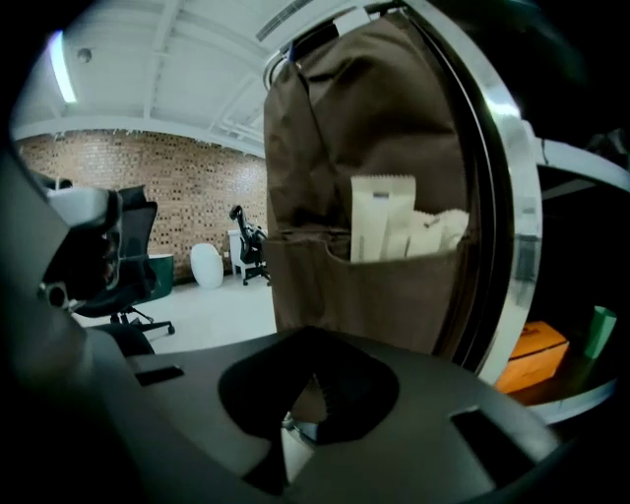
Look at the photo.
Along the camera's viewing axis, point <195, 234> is 194.9 centimeters out.
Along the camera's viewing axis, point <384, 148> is 9.6 centimeters out.
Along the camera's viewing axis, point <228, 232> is 236.5 centimeters out.
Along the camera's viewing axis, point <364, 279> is 9.8 centimeters out.
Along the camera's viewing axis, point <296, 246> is 17.4 centimeters out.
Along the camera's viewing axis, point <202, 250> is 184.9 centimeters out.
